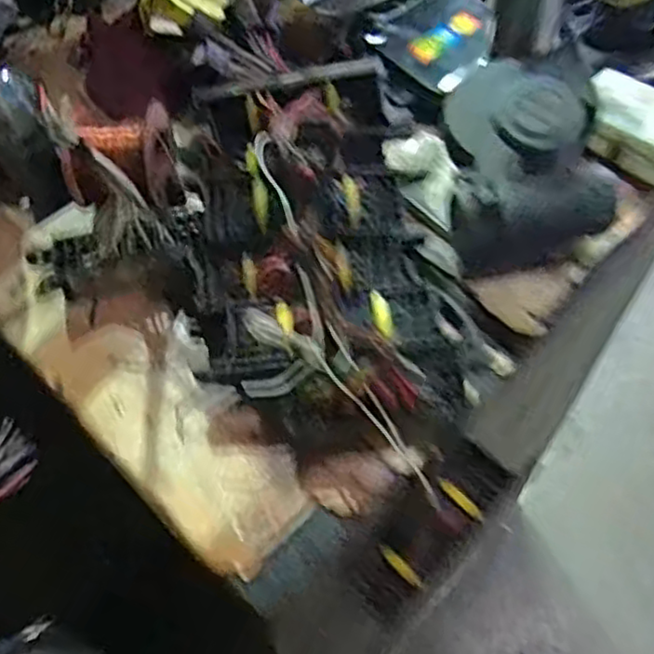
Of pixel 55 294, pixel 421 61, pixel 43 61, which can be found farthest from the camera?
pixel 43 61

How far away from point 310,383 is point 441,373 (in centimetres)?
8.4

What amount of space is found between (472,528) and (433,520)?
1.18 inches

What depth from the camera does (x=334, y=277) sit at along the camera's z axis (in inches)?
18.57

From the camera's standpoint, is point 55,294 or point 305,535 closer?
point 305,535

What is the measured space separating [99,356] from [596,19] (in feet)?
5.98

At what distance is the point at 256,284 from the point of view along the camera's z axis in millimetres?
467

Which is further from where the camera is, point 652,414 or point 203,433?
point 652,414

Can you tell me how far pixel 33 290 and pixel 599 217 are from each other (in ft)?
1.36

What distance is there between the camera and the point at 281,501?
1.445 feet

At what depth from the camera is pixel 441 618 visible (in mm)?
1189

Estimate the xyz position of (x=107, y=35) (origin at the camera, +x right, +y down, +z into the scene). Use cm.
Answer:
(-20.6, -27.3, 66.4)

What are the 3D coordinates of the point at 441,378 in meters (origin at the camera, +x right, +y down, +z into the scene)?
(0.073, 0.033, 0.444)

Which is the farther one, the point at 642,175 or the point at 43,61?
the point at 43,61

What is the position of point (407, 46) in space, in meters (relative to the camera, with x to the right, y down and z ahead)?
(0.069, -0.241, 0.608)

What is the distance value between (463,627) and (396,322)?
35.73 inches

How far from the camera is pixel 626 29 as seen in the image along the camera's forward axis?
1904 mm

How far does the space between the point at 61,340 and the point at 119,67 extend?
0.29 metres

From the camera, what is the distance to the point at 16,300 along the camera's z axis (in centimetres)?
52.7

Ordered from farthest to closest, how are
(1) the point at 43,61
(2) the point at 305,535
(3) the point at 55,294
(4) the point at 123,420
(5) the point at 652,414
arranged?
(5) the point at 652,414 → (1) the point at 43,61 → (3) the point at 55,294 → (4) the point at 123,420 → (2) the point at 305,535

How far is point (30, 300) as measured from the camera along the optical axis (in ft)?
1.72

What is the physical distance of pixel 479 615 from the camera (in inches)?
46.77

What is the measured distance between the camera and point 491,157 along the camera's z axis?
19.63 inches
